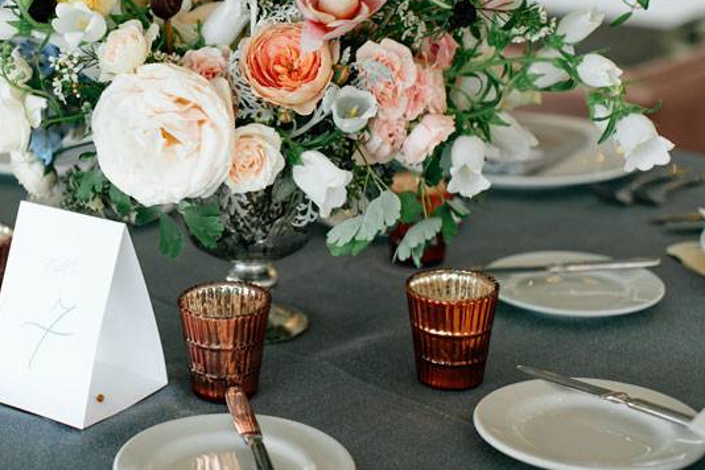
Question: What's the camera depth reading for the glass votive candle holder at x=223, y=335?
1) 0.95 m 2) 2.09 m 3) 1.41 m 4) 3.09 m
Answer: 3

Question: Straight-line distance, the silver knife at x=611, y=395 to the spot at pixel x=250, y=217?
1) 0.19 m 2) 0.28 m 3) 0.41 m
Answer: 2

Question: Depth of the white table number card at x=73, y=320 from the viewer?
1) 1.43 m 2) 2.36 m
Answer: 1

Question: How far is the glass votive candle holder at x=223, y=335 from the amber mercury glass votive at x=452, y=325?
1) 0.16 m 2) 0.35 m
Answer: 1

Question: does the silver footed compote vase at x=264, y=244 sit further than 0.7 m away from the lens
1) Yes 2) No
Answer: 1

Question: Depth estimate for the silver knife at x=611, y=395, please.
1) 1.40 m 2) 2.74 m 3) 5.37 m
Answer: 1

Question: What is the depth value of the amber mercury glass votive at x=452, y=325?
1) 0.69 m 2) 2.98 m 3) 1.43 m
Answer: 3

